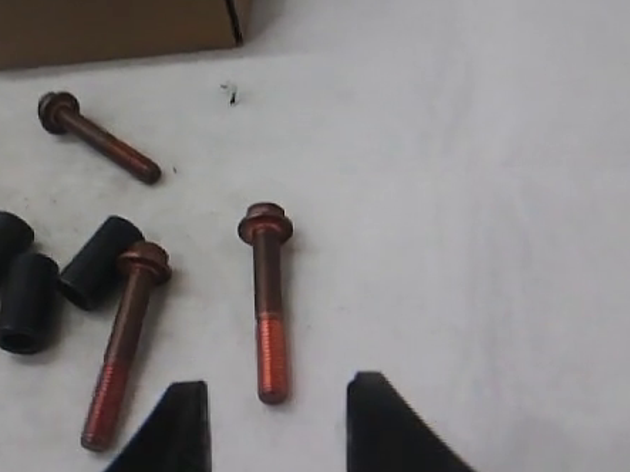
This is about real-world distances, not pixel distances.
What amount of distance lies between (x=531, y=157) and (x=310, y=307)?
10.7 cm

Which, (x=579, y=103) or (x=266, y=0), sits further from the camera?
(x=266, y=0)

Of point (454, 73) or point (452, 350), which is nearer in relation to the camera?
point (452, 350)

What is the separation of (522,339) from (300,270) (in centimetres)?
8.0

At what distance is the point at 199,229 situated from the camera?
10.98 inches

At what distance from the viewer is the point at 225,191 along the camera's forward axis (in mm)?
291

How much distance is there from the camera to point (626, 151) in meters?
0.276

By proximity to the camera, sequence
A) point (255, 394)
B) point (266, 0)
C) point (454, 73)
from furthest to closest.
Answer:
1. point (266, 0)
2. point (454, 73)
3. point (255, 394)

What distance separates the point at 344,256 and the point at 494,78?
11.3 centimetres

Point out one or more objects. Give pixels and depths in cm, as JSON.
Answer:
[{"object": "box", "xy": [97, 3], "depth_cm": 33.7}]

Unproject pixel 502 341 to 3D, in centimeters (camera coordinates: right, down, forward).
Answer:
(6.1, 3.4, 23.1)

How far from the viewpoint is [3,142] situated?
32.9 centimetres

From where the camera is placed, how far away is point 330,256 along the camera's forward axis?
0.262 metres

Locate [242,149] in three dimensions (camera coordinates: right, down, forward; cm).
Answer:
(-3.2, -3.8, 30.5)

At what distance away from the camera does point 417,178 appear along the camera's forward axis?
0.921ft

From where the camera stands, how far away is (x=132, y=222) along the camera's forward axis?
0.938ft

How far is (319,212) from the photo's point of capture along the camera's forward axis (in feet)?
0.906

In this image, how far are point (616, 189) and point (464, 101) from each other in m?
0.074
